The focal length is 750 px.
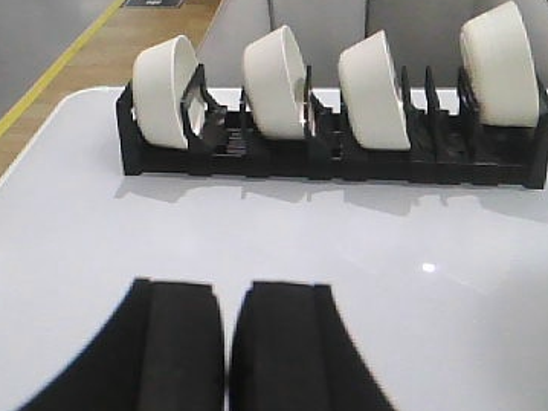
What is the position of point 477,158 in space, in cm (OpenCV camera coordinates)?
(18.9, -4.5, 71.2)

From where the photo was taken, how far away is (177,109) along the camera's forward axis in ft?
2.323

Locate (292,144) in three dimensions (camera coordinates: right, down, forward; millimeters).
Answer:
(18, -60, 737)

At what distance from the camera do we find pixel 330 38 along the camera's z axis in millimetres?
1036

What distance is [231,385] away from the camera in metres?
0.099

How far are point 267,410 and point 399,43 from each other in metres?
0.990

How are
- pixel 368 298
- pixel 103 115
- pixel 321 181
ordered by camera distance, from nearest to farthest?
1. pixel 368 298
2. pixel 321 181
3. pixel 103 115

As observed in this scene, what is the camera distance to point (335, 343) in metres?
0.100

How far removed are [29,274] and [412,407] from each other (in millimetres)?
319

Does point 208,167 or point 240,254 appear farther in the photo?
point 208,167

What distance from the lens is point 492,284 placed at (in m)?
0.592

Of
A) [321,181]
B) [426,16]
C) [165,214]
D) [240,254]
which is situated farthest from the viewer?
[426,16]

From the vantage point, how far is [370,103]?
27.00 inches

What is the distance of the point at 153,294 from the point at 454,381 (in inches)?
17.07

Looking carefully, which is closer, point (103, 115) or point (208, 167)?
point (208, 167)

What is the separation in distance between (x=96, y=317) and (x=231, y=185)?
0.210 metres

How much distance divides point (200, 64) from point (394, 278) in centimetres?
32.8

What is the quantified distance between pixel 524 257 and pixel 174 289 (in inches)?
21.91

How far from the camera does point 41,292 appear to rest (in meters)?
0.588

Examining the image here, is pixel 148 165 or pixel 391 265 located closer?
pixel 391 265

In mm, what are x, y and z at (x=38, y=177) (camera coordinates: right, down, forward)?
(-236, -27, 741)

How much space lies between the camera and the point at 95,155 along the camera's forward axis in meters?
0.780

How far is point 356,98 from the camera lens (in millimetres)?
690
